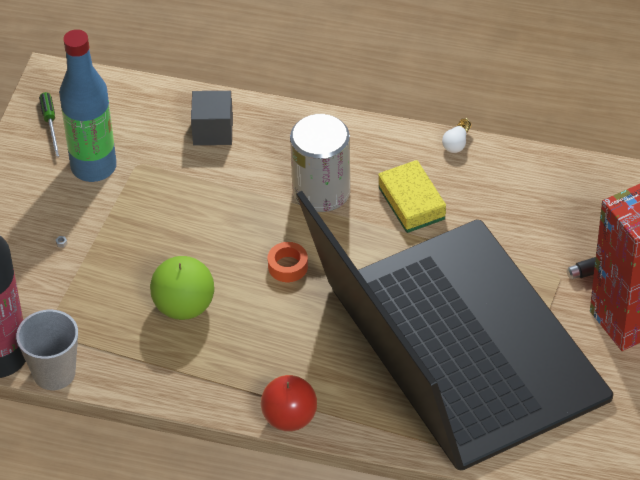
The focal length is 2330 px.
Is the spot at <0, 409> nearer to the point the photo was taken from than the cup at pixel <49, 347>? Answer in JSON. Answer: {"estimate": false}
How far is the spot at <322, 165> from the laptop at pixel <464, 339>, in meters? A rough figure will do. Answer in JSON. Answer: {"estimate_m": 0.3}
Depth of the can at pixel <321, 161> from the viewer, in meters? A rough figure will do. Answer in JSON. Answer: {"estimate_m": 2.9}
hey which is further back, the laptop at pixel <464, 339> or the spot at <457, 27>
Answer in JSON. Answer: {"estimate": "spot at <457, 27>"}
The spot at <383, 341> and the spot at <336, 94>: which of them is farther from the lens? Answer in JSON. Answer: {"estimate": "spot at <336, 94>"}
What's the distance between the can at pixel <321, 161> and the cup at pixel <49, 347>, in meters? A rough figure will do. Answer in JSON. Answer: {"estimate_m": 0.4}
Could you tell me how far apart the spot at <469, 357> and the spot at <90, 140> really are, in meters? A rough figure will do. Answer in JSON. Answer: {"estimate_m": 0.6}
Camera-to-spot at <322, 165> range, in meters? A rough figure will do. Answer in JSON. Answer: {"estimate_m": 2.9}
